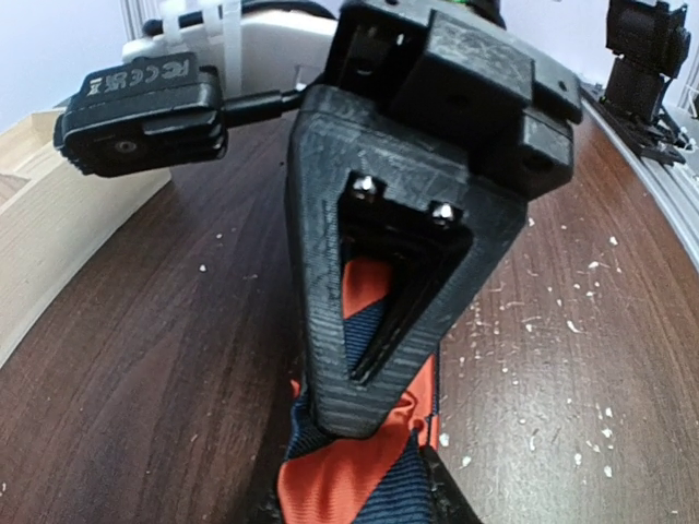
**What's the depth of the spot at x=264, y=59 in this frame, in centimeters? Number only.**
9.5

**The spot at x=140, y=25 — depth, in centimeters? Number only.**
51.0

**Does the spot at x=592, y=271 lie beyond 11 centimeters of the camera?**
Yes

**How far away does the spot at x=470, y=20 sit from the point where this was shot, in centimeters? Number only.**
6.7

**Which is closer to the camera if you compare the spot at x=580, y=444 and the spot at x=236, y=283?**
spot at x=580, y=444

